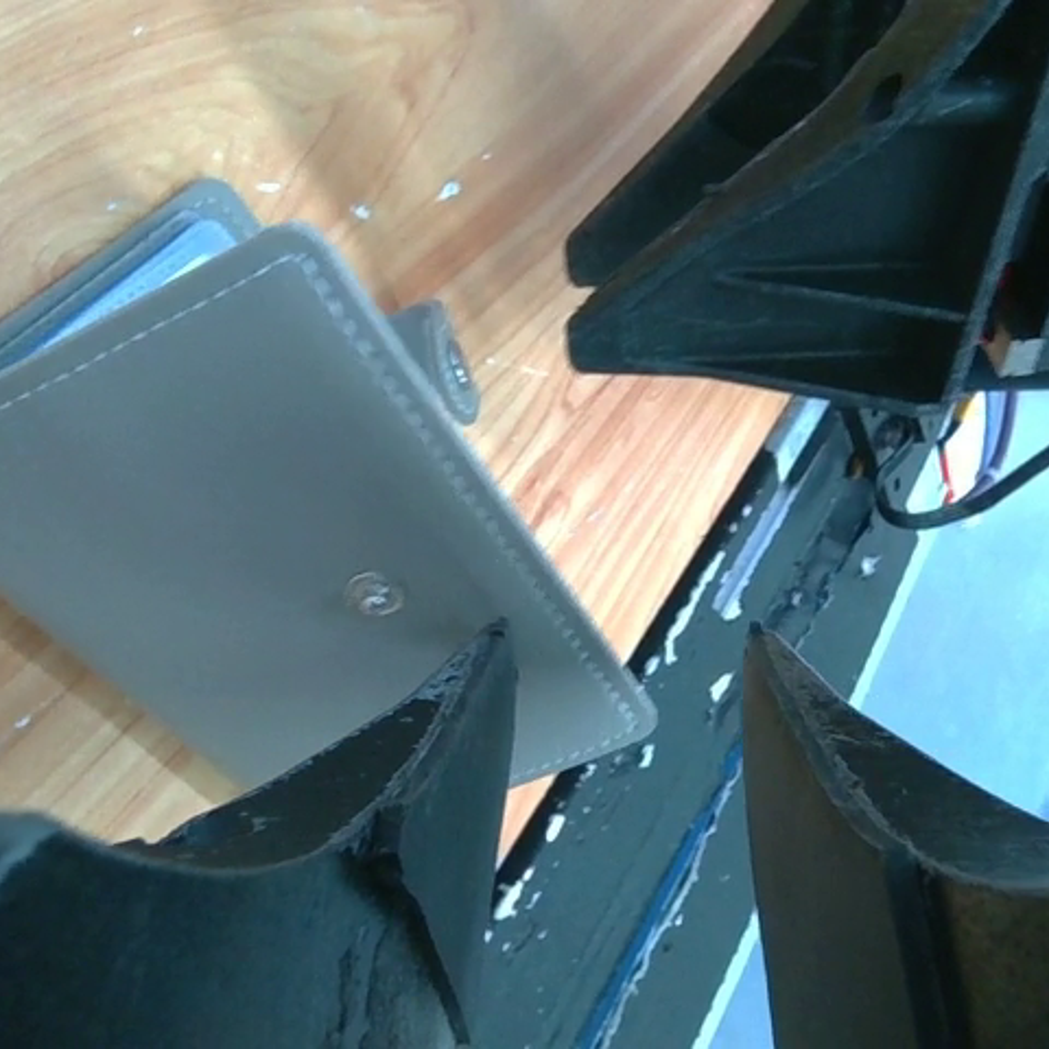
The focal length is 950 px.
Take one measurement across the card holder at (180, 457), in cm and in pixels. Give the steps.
Actual size: about 12.0 cm
Edges: (28, 304), (601, 753)
Size in pixels = sqrt((601 - 28)^2 + (753 - 304)^2) = 728 px
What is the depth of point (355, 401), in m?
0.123
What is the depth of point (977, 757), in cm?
55.0
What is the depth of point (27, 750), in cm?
15.5
